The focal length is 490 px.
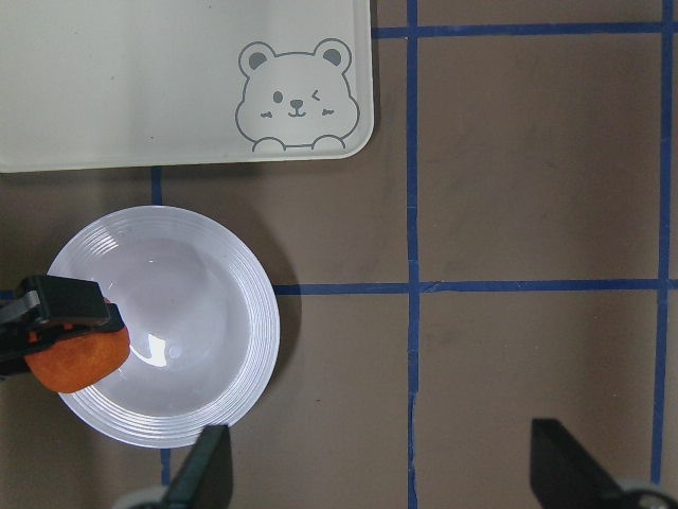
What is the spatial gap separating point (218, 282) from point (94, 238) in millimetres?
117

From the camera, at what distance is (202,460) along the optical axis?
123 mm

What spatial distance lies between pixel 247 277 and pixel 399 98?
0.22 meters

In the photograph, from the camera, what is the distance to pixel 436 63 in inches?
17.70

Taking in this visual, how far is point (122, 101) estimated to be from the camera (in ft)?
1.50

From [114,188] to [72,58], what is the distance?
125mm

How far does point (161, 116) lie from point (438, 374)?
35.7 centimetres

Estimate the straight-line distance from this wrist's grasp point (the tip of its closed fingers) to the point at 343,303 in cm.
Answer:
30.8

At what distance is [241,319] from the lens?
45.5 cm

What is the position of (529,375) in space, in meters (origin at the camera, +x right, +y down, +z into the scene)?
(0.176, 0.119, 0.468)

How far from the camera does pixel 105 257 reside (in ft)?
1.47

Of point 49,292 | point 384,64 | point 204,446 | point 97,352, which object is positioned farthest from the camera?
point 384,64

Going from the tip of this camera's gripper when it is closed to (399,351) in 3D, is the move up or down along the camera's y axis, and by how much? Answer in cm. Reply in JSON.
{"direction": "down", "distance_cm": 3.6}

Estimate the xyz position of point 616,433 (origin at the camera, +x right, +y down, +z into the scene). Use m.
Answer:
(0.261, 0.176, 0.470)

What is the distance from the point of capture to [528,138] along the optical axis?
1.484 ft

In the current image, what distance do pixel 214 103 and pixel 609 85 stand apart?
0.36 metres

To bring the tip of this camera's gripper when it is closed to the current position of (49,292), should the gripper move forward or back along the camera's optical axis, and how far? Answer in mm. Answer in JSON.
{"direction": "forward", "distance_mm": 133}

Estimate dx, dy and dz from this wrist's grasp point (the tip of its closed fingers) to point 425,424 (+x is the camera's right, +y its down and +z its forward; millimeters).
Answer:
(66, 108, 314)

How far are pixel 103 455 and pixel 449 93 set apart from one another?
48.4 centimetres

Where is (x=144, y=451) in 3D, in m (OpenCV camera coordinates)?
(-0.198, 0.197, 0.482)

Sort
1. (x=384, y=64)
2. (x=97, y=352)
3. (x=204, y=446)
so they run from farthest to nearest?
(x=384, y=64), (x=97, y=352), (x=204, y=446)

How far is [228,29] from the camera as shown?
44.9 cm

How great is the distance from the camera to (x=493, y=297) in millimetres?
463

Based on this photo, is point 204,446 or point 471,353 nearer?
point 204,446

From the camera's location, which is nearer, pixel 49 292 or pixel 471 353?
pixel 49 292

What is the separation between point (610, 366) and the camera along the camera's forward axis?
1.528 ft

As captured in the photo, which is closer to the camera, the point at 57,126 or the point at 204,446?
the point at 204,446
